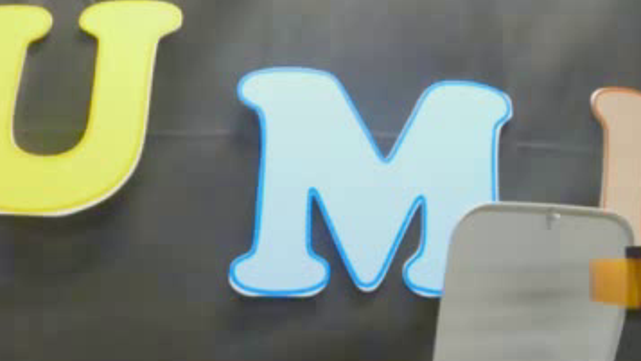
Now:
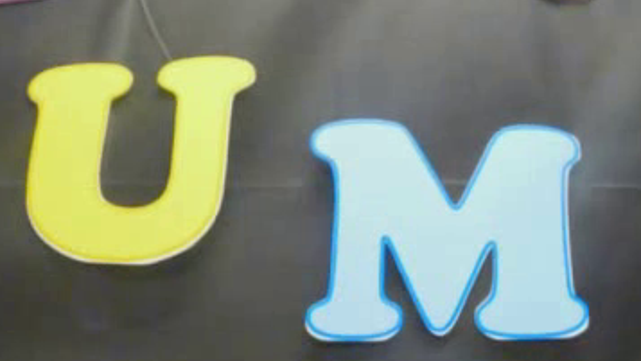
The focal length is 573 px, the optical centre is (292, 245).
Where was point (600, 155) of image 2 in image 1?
[531, 115]
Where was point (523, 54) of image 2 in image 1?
[459, 11]
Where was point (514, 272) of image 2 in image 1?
[442, 228]
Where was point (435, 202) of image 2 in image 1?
[364, 154]
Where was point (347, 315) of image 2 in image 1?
[272, 269]
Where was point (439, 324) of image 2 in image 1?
[366, 279]
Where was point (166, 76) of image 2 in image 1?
[88, 18]
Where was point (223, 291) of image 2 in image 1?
[141, 244]
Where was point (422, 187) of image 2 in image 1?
[352, 139]
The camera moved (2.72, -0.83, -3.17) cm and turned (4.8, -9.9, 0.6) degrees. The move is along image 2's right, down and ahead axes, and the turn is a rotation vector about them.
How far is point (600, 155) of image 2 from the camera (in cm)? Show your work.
In image 1: (531, 115)
Lens distortion: too large to triangulate
Depth: about 76.9 cm
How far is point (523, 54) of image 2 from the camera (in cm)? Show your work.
In image 1: (459, 11)
Lens distortion: too large to triangulate
Depth: about 80.8 cm
